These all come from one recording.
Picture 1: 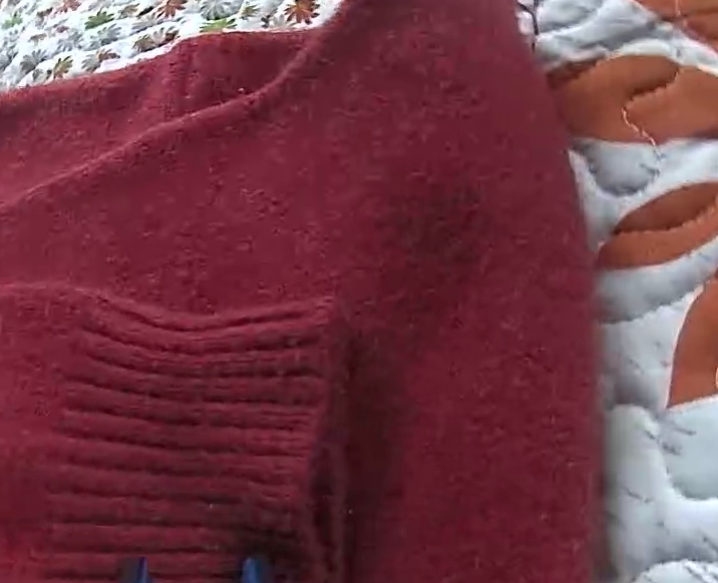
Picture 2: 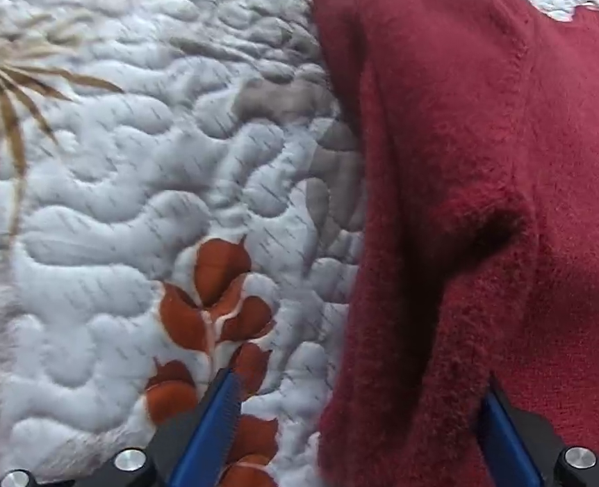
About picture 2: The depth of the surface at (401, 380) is 115 mm.
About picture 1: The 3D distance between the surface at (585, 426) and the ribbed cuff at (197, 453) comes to 72 mm.
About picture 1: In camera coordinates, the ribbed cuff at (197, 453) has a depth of 112 mm.
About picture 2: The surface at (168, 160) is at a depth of 150 mm.
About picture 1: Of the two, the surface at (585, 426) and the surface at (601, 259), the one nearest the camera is the surface at (585, 426).
